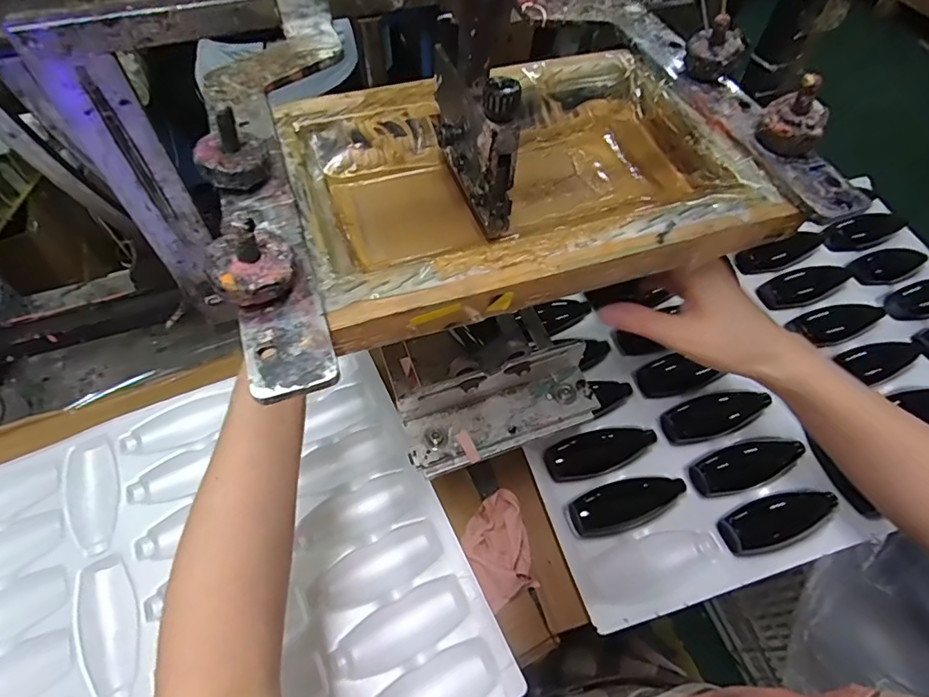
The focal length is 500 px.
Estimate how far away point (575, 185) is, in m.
0.26
